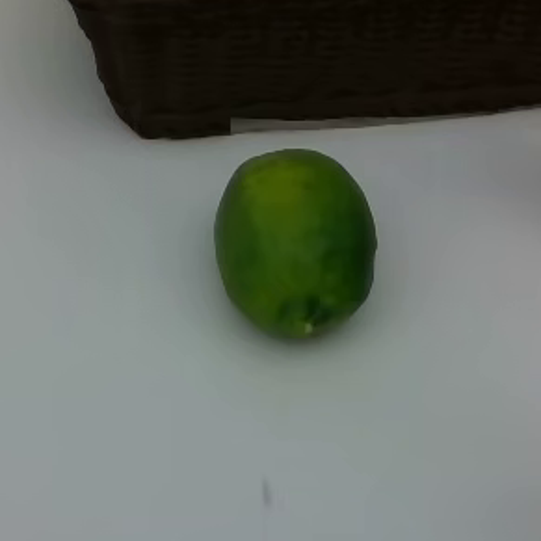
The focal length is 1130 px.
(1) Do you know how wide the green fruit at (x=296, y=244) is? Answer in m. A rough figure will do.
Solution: Approximately 0.06 m
